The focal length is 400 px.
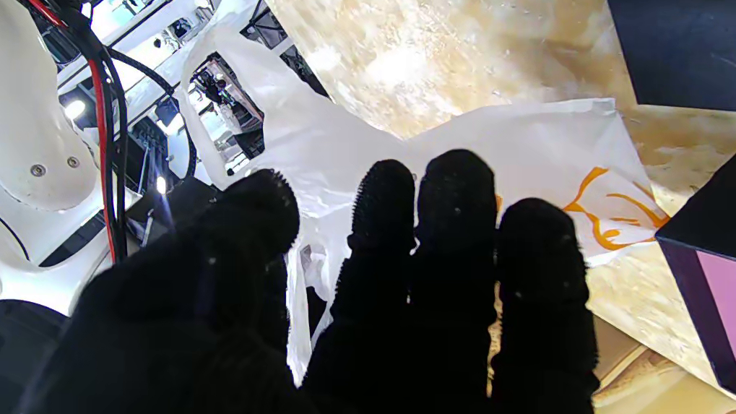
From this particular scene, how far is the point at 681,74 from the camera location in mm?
190

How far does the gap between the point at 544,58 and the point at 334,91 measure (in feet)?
1.752

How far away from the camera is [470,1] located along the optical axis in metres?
0.302

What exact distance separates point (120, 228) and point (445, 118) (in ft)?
1.202

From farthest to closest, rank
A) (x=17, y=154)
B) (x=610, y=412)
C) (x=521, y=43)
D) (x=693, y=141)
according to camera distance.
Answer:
(x=610, y=412), (x=521, y=43), (x=693, y=141), (x=17, y=154)

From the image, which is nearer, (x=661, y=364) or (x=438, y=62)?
(x=438, y=62)

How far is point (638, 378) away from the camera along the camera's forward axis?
483 millimetres

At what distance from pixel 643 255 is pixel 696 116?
0.169 metres

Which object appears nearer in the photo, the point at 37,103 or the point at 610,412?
the point at 37,103

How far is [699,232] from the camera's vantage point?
7.39 inches

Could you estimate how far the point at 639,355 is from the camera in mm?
498

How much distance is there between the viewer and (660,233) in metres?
0.199

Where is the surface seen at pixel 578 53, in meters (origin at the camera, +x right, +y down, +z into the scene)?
(0.131, -0.096, 0.259)

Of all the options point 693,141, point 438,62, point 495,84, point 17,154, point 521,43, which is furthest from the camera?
point 438,62

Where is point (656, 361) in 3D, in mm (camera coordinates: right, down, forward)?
(325, 175, 481)

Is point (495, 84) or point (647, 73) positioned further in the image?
point (495, 84)

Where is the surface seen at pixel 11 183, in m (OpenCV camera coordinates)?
(-0.186, -0.012, 0.186)

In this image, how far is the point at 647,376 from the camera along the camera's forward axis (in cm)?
48.0

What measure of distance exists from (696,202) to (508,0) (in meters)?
0.166

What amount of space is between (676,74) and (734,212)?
0.066 meters

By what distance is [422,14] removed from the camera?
363 mm

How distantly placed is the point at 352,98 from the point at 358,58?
15.6 centimetres

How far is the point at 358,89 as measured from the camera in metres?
0.643
